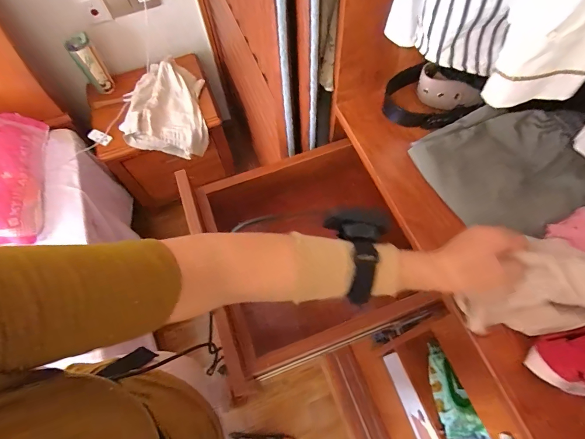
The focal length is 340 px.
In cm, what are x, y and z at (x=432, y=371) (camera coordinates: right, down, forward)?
(31.7, 34.5, 77.9)

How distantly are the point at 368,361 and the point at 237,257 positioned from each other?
38.07 inches

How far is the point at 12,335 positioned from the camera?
0.728ft

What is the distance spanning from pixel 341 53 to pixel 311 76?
49mm

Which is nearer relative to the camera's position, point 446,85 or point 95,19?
point 446,85

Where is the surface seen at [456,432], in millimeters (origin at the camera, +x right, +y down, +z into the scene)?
(336, 436, 705)

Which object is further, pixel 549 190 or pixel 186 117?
pixel 186 117

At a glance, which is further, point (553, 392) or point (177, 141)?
point (177, 141)

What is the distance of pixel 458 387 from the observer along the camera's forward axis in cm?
70.8

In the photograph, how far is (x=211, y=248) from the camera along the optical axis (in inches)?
11.93

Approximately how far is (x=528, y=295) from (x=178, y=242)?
35.5cm

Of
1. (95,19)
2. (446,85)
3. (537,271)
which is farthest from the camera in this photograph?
(95,19)

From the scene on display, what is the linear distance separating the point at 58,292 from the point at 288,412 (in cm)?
111.4

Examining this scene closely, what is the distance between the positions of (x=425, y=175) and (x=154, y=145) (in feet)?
2.822

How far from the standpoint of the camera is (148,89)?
1104 mm

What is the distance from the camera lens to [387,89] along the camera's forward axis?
541 mm

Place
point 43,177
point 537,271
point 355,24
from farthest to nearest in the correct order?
point 43,177 → point 355,24 → point 537,271

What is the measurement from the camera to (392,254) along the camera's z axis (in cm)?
33.4

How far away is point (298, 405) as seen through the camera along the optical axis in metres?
1.160

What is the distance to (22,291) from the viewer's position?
22.0cm

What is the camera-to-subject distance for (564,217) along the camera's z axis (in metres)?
0.427

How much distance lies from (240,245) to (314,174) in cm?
32.1

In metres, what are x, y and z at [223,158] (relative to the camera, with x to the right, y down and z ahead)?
(-0.256, -0.228, 1.282)
